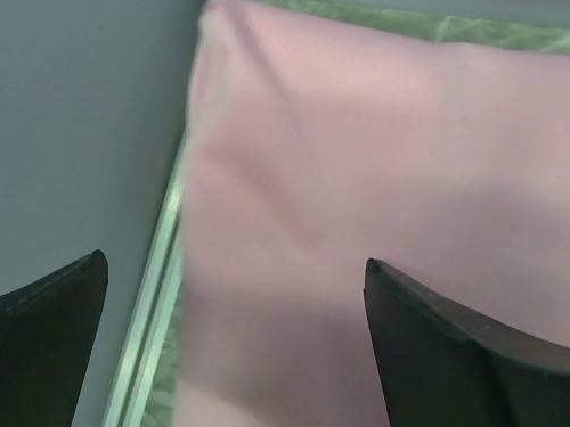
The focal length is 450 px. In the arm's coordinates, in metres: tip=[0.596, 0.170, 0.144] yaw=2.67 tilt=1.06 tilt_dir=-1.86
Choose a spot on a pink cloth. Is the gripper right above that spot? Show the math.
Pink cloth: at (455, 163)
Where the gripper would land: (271, 271)
Error right in the picture ≈ 0.075 m
Error up in the picture ≈ 0.042 m
Picture right, in the arm's axes = (cos(yaw), sin(yaw)) = (cos(2.67), sin(2.67)) = (-0.891, 0.454)
Picture up, in the arm's axes = (-sin(yaw), cos(yaw)) = (-0.454, -0.891)
Move = error right × picture right + error up × picture up = 0.075 × (-0.891, 0.454) + 0.042 × (-0.454, -0.891) = (-0.086, -0.003) m
Target = tip + move = (0.596, 0.170) + (-0.086, -0.003) = (0.510, 0.167) m
Distance to move = √((-0.086)² + (-0.003)²) = 0.086 m
Lined up (within 0.02 m)? 0.086 ≥ 0.02, so no
